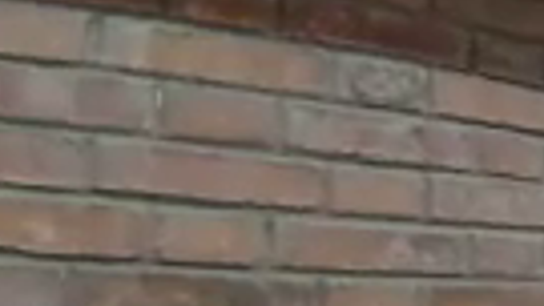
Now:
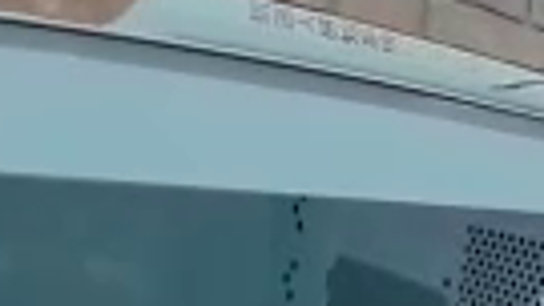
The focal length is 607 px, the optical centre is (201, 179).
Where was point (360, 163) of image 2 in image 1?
out of view
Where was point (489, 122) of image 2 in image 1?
out of view
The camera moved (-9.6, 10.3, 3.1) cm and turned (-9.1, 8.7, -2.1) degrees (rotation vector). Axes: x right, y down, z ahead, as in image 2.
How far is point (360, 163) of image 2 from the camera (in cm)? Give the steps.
Match in image 1: out of view, so can't triangulate
Depth ≈ 16.4 cm
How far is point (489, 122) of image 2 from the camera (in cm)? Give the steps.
Match in image 1: out of view, so can't triangulate
Depth ≈ 18.4 cm
